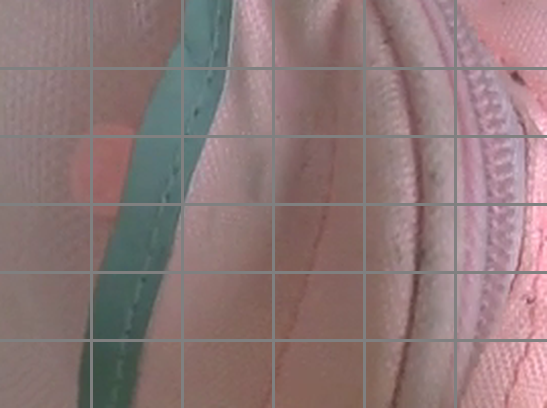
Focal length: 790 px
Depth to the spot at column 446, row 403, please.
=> about 8.1 cm
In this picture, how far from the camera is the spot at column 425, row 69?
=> about 8.7 cm
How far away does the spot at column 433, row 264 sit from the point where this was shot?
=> about 8.1 cm
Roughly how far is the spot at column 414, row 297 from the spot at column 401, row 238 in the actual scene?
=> about 0.6 cm
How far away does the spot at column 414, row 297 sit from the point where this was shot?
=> about 8.1 cm
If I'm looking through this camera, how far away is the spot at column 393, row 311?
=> about 8.2 cm
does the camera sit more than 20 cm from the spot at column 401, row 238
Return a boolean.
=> false
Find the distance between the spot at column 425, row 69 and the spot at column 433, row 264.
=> about 2.2 cm
